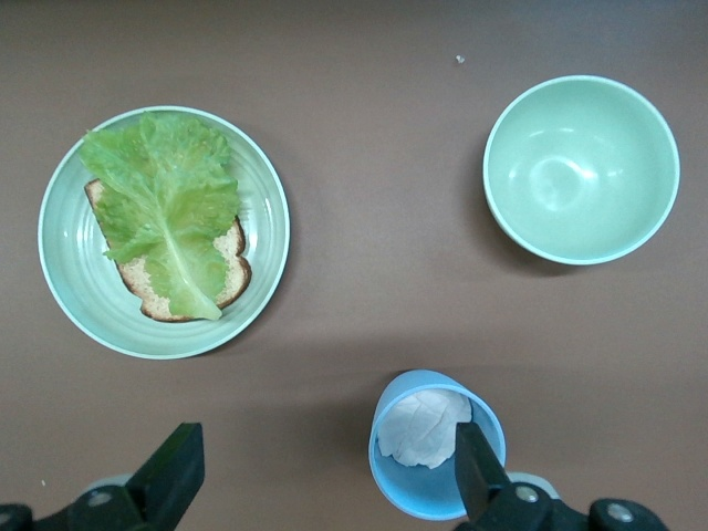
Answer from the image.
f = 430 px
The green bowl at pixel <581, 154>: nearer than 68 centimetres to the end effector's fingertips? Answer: Yep.
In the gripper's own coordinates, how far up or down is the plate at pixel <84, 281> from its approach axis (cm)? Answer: Up by 3.7 centimetres.
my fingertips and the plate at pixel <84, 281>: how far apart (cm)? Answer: About 28.4 centimetres.
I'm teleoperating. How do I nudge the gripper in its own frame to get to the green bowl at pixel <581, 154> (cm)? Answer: Right by 18.8 centimetres, up by 13.9 centimetres, forward by 18.8 centimetres.
